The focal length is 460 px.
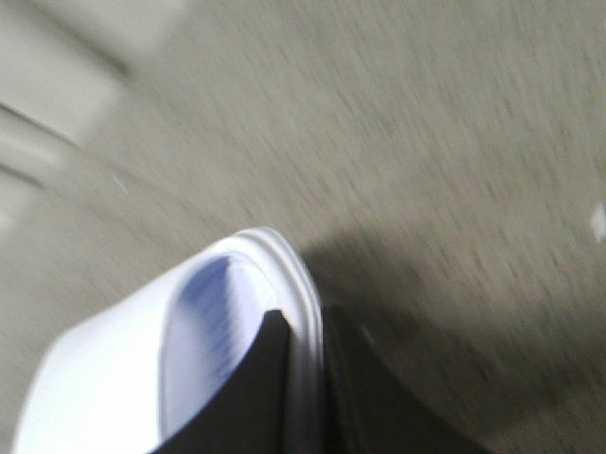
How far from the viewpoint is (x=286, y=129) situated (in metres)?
0.290

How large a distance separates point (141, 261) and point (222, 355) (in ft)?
0.662

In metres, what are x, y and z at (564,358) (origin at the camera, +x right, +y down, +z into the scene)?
(0.079, 0.043, 0.142)

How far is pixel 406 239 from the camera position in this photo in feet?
0.649

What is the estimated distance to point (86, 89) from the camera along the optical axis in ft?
1.563

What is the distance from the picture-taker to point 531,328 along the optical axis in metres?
0.152

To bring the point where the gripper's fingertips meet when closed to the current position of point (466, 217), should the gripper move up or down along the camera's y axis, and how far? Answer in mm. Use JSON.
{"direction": "up", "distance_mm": 32}

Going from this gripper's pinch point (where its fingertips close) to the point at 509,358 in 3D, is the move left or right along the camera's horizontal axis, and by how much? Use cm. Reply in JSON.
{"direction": "right", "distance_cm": 6.6}

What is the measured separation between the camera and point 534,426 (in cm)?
14.2

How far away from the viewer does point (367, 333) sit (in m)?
0.191

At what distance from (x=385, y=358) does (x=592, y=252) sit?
8.2cm

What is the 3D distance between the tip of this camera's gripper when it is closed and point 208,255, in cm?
6.9

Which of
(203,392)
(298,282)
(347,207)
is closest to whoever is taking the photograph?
(298,282)

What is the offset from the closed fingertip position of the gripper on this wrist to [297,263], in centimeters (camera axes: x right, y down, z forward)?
(-0.3, -1.9, 1.0)

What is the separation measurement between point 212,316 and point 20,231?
0.508 metres

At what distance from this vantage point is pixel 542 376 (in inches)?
5.70

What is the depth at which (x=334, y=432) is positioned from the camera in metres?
0.065

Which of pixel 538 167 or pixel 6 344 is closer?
pixel 538 167

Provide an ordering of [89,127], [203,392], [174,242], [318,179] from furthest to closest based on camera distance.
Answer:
1. [89,127]
2. [174,242]
3. [318,179]
4. [203,392]

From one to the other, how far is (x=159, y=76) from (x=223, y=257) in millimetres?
353

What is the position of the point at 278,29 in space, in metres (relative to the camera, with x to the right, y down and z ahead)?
(-0.020, -0.139, 0.345)

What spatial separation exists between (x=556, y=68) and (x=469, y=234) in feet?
0.242

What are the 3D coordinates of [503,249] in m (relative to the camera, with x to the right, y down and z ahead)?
(0.071, 0.012, 0.168)

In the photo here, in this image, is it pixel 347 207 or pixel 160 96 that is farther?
pixel 160 96

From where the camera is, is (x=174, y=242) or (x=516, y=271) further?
(x=174, y=242)

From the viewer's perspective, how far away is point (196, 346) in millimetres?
167

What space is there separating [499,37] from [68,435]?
0.238 m
